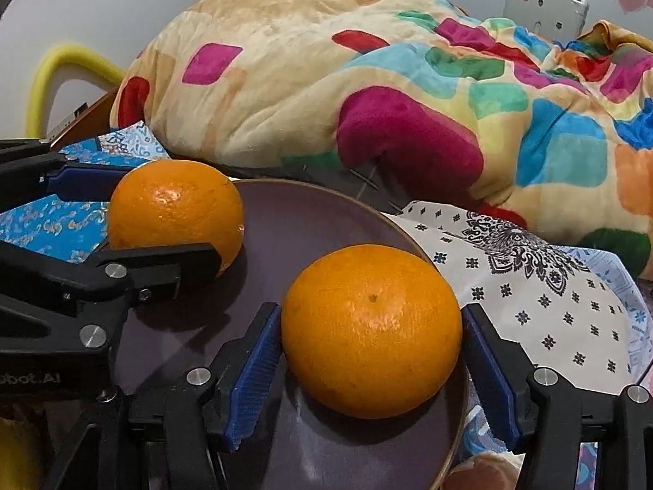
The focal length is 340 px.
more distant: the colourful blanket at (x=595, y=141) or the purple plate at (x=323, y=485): the colourful blanket
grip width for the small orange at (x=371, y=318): 6 centimeters
